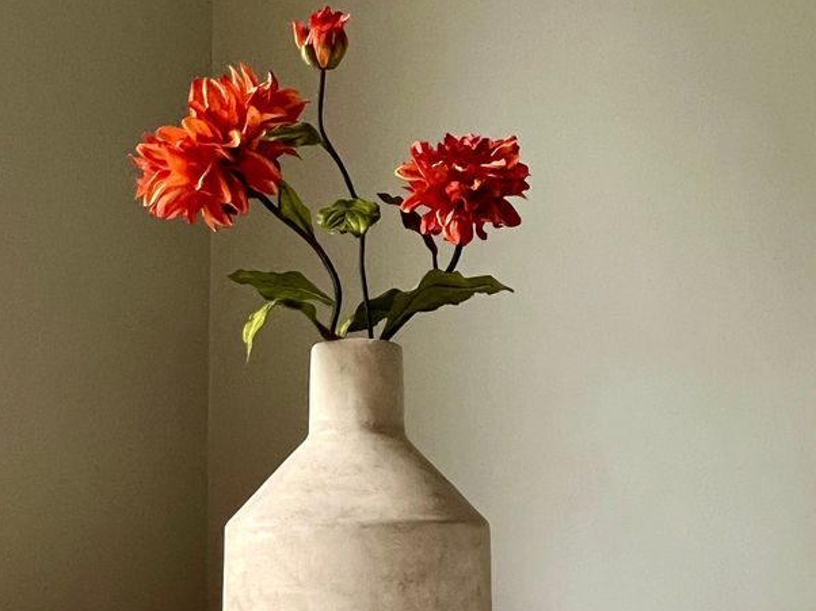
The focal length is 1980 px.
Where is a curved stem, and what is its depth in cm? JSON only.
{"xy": [313, 248], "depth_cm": 136.2}
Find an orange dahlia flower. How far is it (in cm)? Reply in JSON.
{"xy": [217, 149], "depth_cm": 126.6}
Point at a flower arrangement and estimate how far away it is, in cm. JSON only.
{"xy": [275, 132], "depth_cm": 130.0}
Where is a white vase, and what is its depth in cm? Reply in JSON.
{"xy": [357, 599], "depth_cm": 124.6}
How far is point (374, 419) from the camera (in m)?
1.32
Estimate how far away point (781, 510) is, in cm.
163.4
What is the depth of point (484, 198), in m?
1.31
